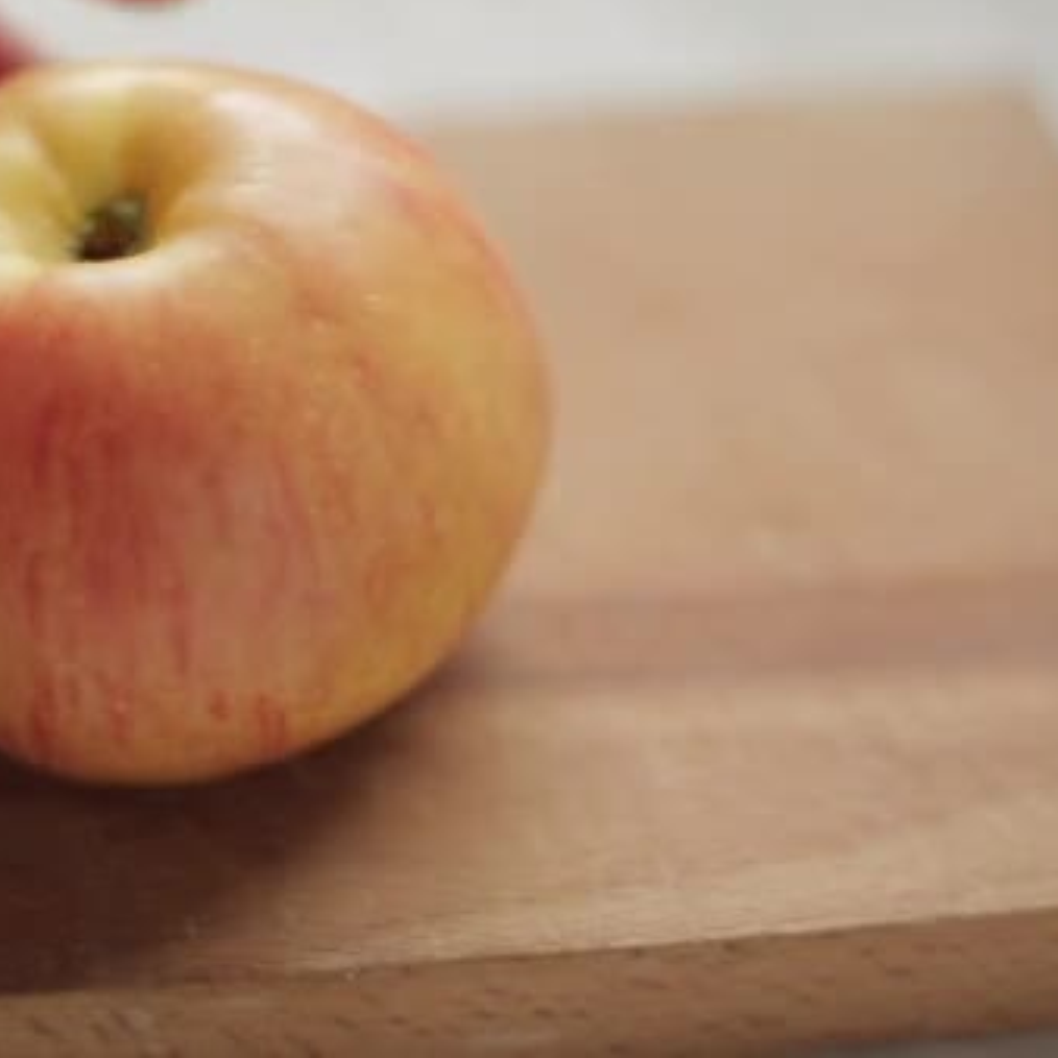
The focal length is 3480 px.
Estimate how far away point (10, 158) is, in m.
0.363
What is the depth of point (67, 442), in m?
0.337
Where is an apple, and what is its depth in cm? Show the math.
Pixel: (179, 414)
Edges: (23, 76), (330, 734)
Size in the image = √((330 − 23)² + (734 − 76)²) = 726 px
Physical size ≈ 7.2 cm
Distance = focal length × physical size / size in the image = 3480 × 7.2 / 726 = 34.5 cm
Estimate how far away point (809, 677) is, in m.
0.388
